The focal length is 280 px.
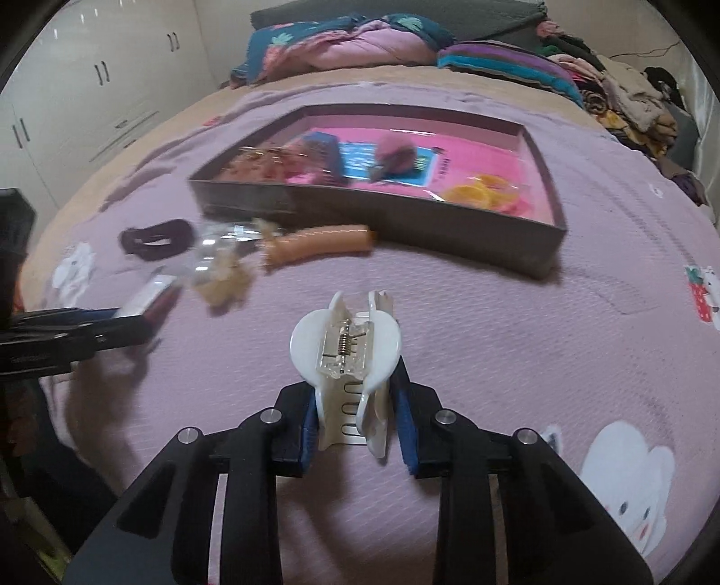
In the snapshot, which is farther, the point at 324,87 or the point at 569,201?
the point at 324,87

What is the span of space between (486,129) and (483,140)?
15 millimetres

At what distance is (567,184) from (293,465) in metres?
0.32

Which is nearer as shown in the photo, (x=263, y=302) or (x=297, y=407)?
(x=297, y=407)

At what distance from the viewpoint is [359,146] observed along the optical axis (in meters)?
0.28

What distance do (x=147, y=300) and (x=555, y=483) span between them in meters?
0.24

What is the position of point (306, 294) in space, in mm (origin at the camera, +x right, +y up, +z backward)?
(-30, 0, -159)

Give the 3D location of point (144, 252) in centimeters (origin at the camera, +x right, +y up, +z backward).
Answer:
(-20.4, 4.1, -20.5)

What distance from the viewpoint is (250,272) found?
0.18 m

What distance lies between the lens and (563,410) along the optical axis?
10.0cm

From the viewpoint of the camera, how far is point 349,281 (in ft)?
0.53

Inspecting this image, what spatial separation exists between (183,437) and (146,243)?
0.22m

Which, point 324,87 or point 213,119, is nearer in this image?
point 213,119

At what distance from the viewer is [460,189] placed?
0.19 m

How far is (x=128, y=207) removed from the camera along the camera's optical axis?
299mm

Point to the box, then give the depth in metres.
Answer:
[360, 211], 0.166 metres

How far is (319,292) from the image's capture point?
0.522ft

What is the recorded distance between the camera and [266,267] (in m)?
0.18
